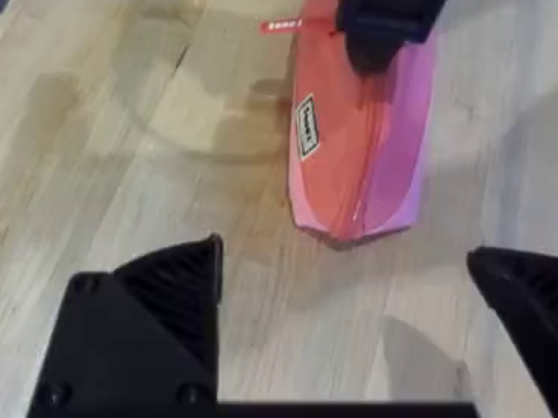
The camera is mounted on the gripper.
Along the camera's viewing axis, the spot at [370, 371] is 319 millimeters out.
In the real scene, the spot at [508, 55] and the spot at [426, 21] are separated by 239 millimeters, point to point.
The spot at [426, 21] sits 224 millimeters from the camera.
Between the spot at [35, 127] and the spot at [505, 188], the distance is 320 millimeters.
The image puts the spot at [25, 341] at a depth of 308 millimeters.
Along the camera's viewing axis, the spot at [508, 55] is 431 millimeters out.
